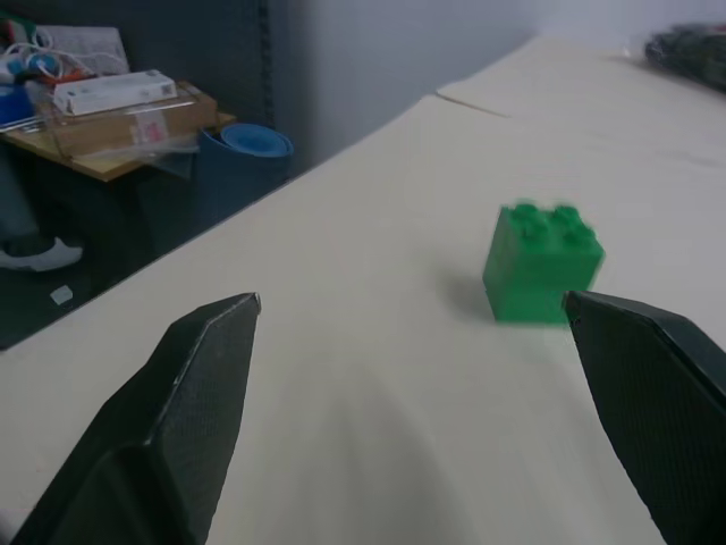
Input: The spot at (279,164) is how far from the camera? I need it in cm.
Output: 78.6 centimeters.
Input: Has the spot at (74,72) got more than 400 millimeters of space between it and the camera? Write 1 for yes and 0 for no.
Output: 1
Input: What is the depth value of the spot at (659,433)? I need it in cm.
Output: 7.0 centimeters.
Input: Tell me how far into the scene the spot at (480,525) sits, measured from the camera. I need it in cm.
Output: 11.5 centimeters.
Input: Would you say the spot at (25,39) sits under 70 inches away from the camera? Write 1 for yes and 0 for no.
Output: 1
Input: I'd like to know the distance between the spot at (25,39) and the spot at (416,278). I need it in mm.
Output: 1182 millimeters.
